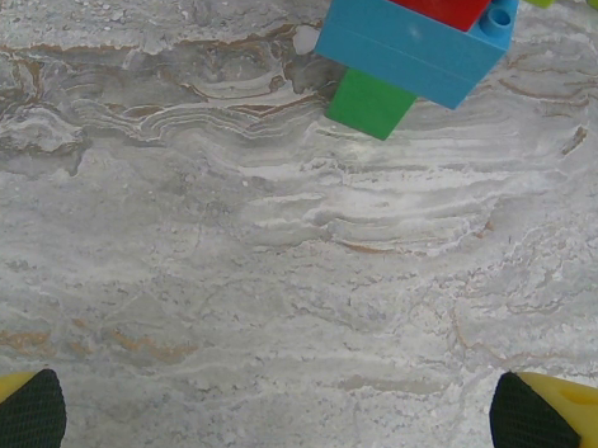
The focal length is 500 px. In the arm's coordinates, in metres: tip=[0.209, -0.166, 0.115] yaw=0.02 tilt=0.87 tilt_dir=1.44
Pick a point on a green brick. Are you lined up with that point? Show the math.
Green brick: pixel (368, 104)
Spot straight below the gripper: (230, 415)
Offset right in the image ≈ 0.056 m
Offset up in the image ≈ 0.128 m
Image right, in the arm's axes = (cos(yaw), sin(yaw)) = (cos(0.02), sin(0.02)) = (1.000, 0.020)
Image up, in the arm's axes = (-sin(yaw), cos(yaw)) = (-0.020, 1.000)
Move = offset right × image right + offset up × image up = 0.056 × (1.000, 0.020) + 0.128 × (-0.020, 1.000) = (0.053, 0.129) m
Goal = tip + move = (0.209, -0.166) + (0.053, 0.129) = (0.262, -0.037) m
Length of the move = √(0.053² + 0.129²) = 0.139 m
Lined up (within 0.02 m)? 0.139 ≥ 0.02, so no
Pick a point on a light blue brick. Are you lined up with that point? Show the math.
Light blue brick: pixel (343, 46)
Spot straight below the gripper: (230, 415)
Offset right in the image ≈ 0.036 m
Offset up in the image ≈ 0.132 m
Image right, in the arm's axes = (cos(yaw), sin(yaw)) = (cos(0.02), sin(0.02)) = (1.000, 0.020)
Image up, in the arm's axes = (-sin(yaw), cos(yaw)) = (-0.020, 1.000)
Move = offset right × image right + offset up × image up = 0.036 × (1.000, 0.020) + 0.132 × (-0.020, 1.000) = (0.033, 0.133) m
Goal = tip + move = (0.209, -0.166) + (0.033, 0.133) = (0.242, -0.033) m
Length of the move = √(0.033² + 0.133²) = 0.137 m
Lined up (within 0.02 m)? 0.137 ≥ 0.02, so no
